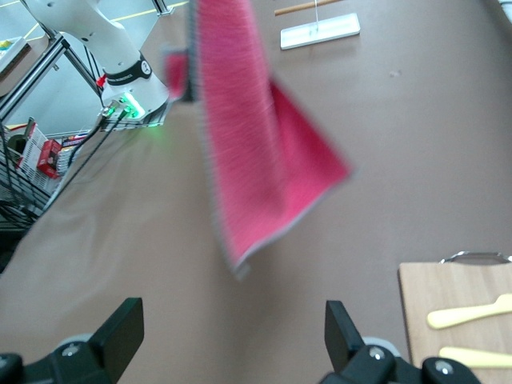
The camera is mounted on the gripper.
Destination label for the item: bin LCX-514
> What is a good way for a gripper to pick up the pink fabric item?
Pinch it by an edge or corner.
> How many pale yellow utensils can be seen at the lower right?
There are two pale yellow utensils.
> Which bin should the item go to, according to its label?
Bin LCX-514
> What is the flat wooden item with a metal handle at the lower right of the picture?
It is a wooden cutting board.
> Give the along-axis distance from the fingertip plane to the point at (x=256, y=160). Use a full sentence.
The remaining forward travel before the fingers are even with the point at (x=256, y=160) is 8.7 centimeters.
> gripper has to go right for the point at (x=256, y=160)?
yes
